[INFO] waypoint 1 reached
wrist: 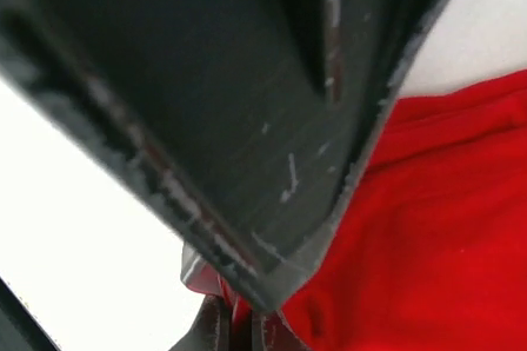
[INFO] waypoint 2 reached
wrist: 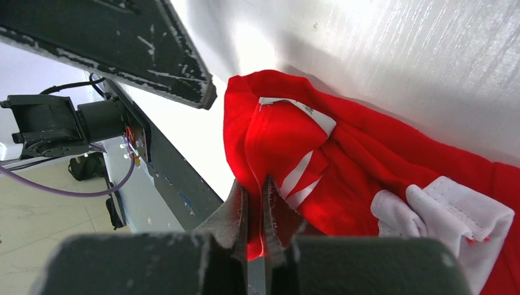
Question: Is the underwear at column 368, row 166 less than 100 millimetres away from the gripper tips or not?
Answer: yes

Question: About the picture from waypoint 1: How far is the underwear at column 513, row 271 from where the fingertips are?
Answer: Around 95 millimetres, I'd say.

